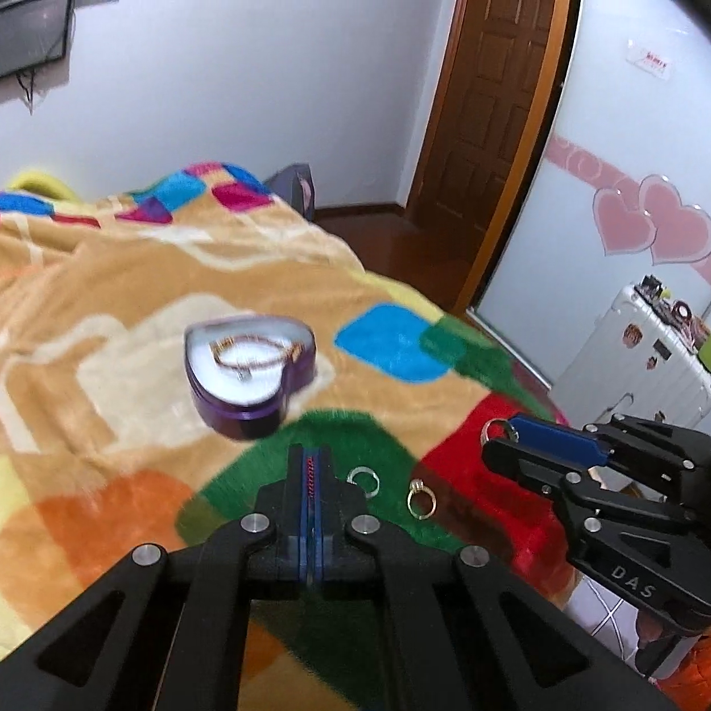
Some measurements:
Edge to edge, the purple heart-shaped tin spans nine centimetres.
Between the wooden door and the stone, the one that lies farther from the camera is the wooden door.
